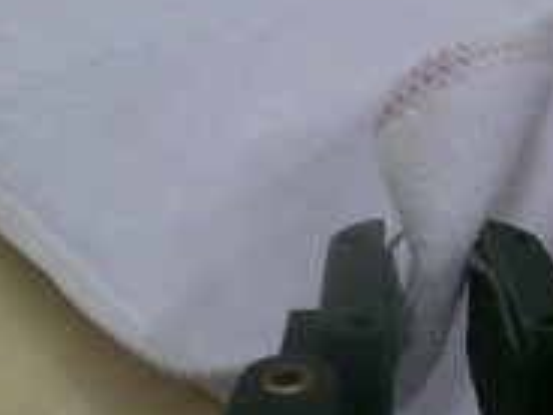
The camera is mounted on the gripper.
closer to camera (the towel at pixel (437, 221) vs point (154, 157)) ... the towel at pixel (437, 221)
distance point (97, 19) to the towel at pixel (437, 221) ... 0.152 m
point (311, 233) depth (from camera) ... 0.181 m
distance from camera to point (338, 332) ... 0.078 m
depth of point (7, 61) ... 0.195 m
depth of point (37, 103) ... 0.188 m
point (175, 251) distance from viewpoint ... 0.169 m
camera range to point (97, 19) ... 0.212 m
